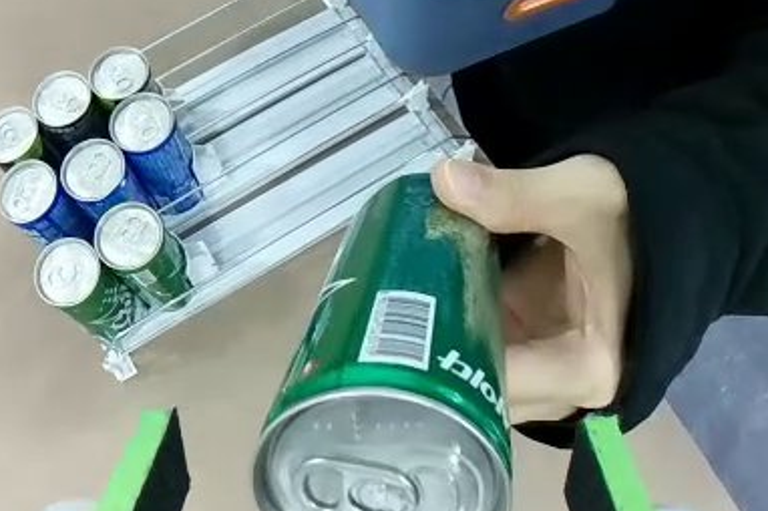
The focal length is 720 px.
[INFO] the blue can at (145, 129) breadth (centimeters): 4.8
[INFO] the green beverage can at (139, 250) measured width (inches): 1.9
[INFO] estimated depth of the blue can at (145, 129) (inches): 21.0
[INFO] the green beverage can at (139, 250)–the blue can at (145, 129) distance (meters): 0.098
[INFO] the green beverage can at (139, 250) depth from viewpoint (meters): 0.501
